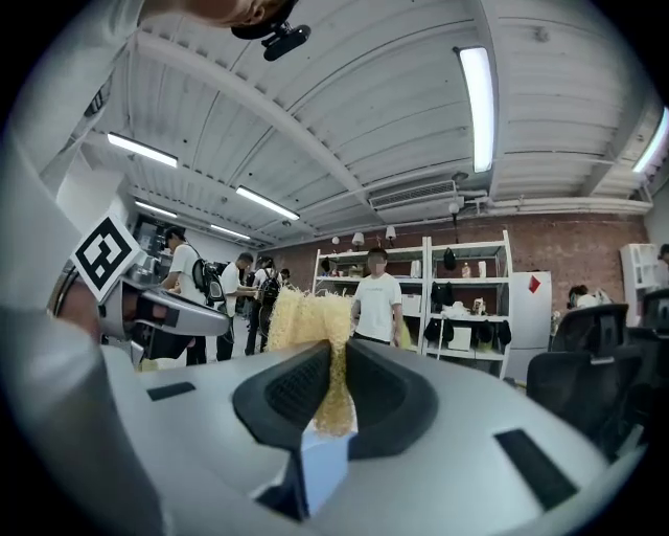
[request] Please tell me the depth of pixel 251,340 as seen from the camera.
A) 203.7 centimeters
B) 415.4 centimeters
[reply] A
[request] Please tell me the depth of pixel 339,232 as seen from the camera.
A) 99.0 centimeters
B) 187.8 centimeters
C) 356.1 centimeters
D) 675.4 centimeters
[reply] C
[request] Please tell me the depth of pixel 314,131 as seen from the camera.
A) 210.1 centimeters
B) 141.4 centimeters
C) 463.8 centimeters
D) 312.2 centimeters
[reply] B
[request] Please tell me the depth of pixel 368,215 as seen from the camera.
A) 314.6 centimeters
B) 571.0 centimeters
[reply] A
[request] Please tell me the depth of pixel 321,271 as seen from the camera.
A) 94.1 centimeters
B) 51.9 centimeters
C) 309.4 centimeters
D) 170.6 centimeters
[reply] C
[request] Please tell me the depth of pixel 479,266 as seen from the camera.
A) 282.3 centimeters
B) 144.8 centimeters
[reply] B
